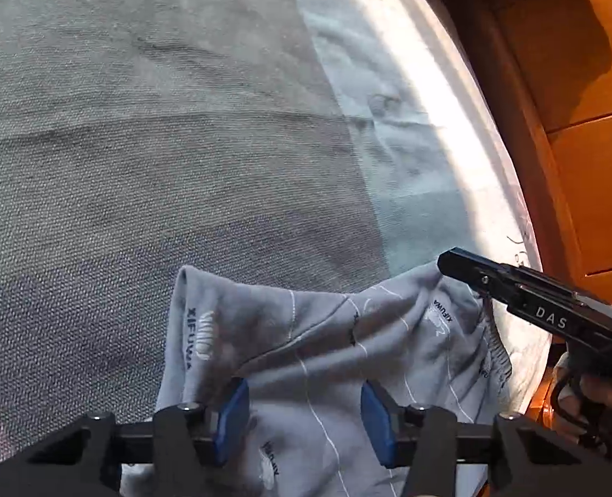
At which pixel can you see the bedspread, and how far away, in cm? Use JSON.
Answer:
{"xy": [118, 140], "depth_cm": 15.9}

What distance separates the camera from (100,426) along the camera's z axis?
7.8 cm

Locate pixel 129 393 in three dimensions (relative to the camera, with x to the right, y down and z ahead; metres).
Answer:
(-0.067, 0.053, 0.137)

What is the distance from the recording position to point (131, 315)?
14.7cm

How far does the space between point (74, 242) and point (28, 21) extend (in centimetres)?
11.0

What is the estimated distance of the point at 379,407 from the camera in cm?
12.4

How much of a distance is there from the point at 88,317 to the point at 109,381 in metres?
0.03

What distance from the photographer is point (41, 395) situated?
0.373ft

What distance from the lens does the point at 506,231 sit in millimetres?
538

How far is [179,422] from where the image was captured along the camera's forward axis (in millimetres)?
100

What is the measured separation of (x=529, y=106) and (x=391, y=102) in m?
0.43

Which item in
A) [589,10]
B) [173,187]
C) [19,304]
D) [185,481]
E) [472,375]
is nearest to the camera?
[185,481]

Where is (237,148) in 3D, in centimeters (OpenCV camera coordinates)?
(-3.6, -5.3, 20.7)

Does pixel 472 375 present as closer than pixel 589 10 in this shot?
Yes

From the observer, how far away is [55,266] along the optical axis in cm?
12.9

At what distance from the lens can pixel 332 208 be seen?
0.834 feet

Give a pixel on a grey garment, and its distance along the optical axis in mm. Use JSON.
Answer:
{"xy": [310, 338], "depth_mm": 192}

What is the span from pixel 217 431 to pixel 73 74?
0.16 metres

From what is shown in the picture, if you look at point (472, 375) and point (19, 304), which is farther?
point (472, 375)
